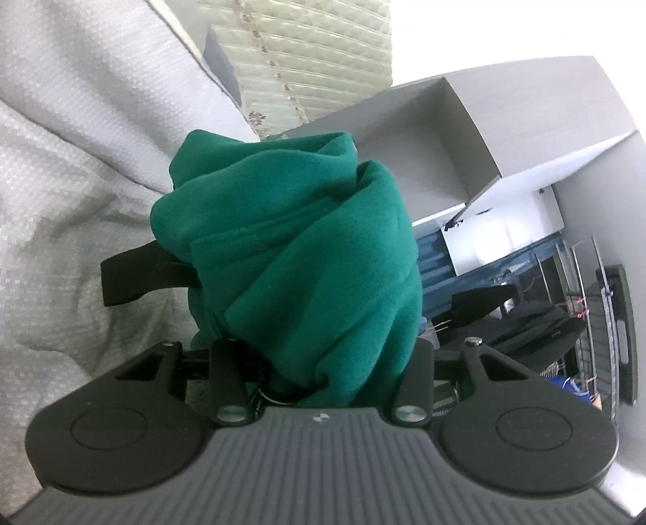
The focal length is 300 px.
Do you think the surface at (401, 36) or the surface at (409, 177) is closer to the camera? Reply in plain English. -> The closer one is the surface at (401, 36).
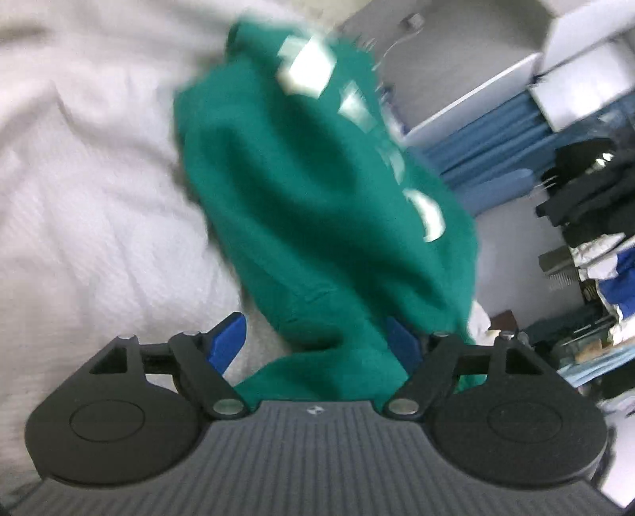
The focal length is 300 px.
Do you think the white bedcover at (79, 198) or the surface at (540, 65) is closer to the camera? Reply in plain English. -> The closer one is the white bedcover at (79, 198).
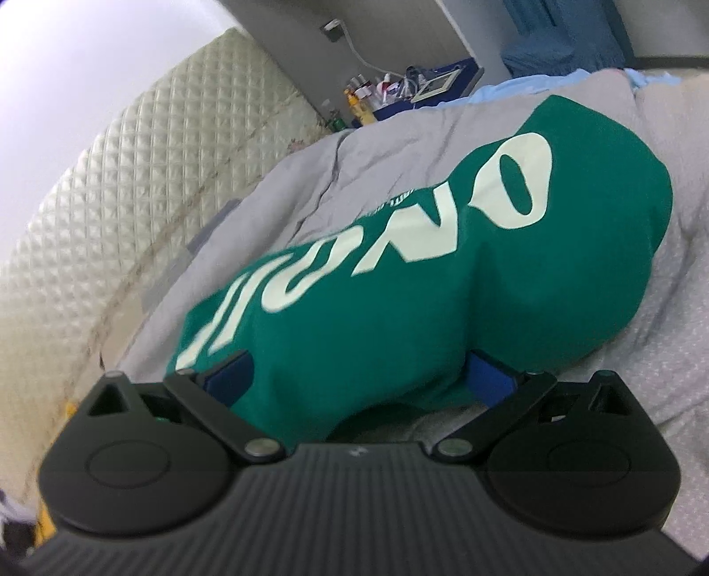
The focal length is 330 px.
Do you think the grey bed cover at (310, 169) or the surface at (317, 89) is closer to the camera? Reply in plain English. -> The closer one is the grey bed cover at (310, 169).
